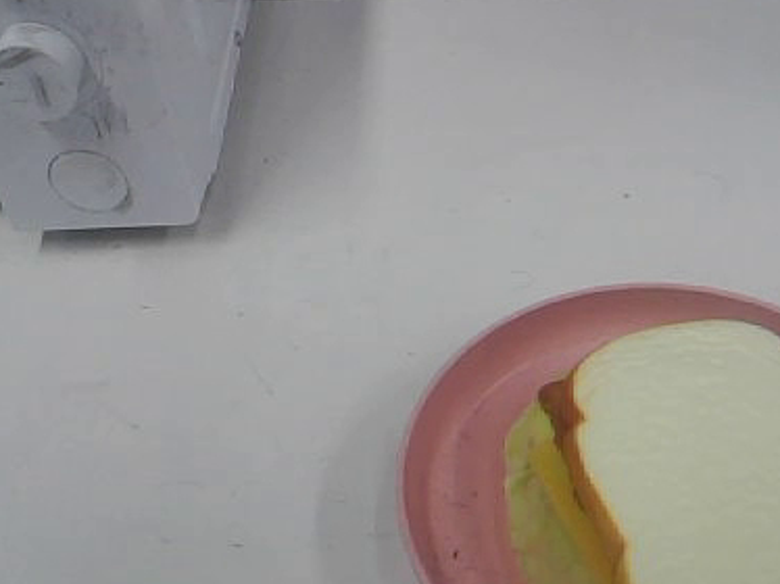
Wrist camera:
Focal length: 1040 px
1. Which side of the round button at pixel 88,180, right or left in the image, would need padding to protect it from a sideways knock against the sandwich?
Right
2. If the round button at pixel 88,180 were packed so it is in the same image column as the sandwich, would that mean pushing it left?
No
